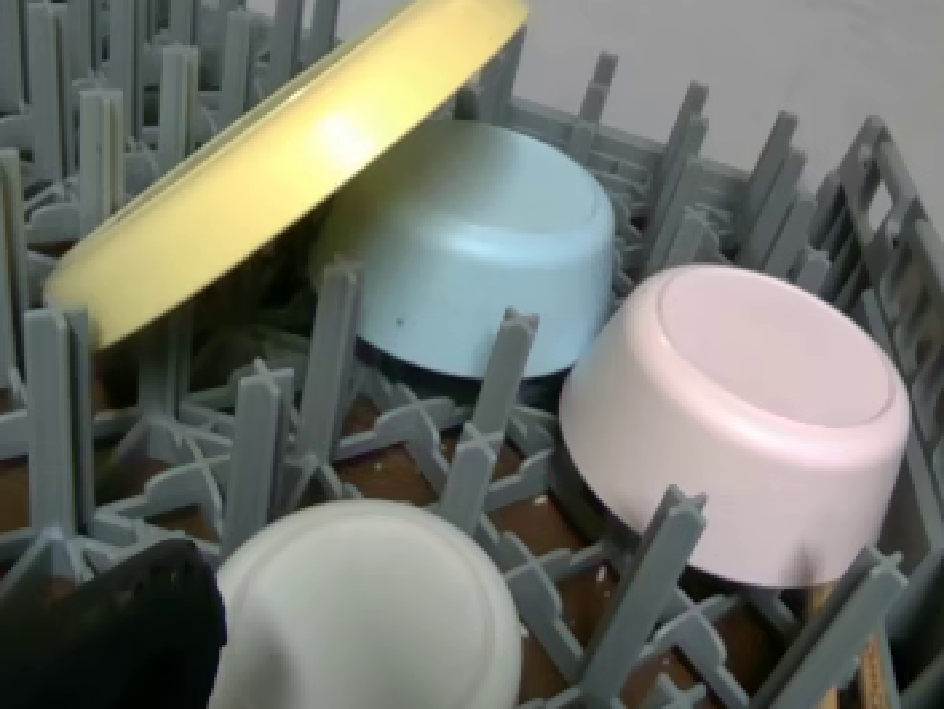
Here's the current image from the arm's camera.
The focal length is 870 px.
Measured from the fingertips, the light blue bowl at [469, 223] is 0.201 metres away.
